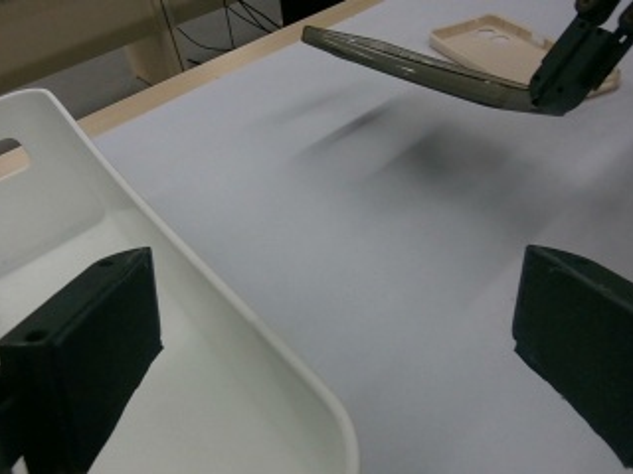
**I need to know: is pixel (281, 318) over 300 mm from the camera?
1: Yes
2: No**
2

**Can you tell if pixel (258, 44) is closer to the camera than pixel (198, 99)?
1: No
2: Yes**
1

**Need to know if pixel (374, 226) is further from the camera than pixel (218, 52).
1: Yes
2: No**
2

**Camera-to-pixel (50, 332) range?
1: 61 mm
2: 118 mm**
1

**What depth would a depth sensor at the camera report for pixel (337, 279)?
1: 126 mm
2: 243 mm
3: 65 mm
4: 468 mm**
2

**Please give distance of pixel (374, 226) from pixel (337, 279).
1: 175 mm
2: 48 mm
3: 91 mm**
2

